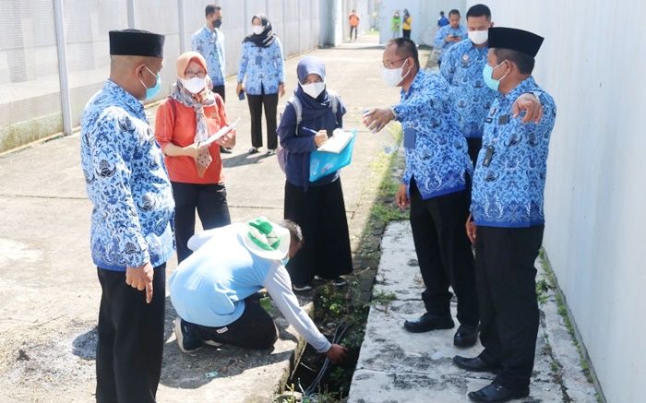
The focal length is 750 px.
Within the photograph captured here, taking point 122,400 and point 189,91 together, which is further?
point 189,91

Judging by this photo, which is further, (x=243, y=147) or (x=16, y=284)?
(x=243, y=147)

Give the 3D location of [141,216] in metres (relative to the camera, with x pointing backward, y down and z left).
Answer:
(-3.20, 0.06, 0.78)

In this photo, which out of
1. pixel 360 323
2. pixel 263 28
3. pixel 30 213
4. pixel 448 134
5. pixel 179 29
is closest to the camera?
pixel 448 134

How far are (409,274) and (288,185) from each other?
3.91 feet

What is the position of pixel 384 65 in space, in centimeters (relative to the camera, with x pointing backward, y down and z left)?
(-442, -81, -36)

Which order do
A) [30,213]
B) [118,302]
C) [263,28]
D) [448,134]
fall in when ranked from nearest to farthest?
[118,302] → [448,134] → [30,213] → [263,28]

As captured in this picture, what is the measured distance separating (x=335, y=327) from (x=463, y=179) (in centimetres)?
153

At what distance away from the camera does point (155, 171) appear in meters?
3.25

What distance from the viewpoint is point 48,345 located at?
4.60m

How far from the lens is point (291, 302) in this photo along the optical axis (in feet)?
14.3

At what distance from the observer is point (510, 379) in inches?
152

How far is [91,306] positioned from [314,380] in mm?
1669

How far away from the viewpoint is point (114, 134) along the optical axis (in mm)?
3025

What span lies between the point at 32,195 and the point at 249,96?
10.0 ft

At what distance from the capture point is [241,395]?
4.09 m

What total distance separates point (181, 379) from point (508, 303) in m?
1.88

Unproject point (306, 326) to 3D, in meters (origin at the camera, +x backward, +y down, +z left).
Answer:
(-4.37, 0.73, 0.09)

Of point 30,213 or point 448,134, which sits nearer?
point 448,134

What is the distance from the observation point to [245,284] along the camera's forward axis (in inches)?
171

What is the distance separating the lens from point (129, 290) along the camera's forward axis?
323 cm

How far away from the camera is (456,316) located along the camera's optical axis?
4879 mm

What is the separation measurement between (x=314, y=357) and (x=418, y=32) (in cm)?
3033
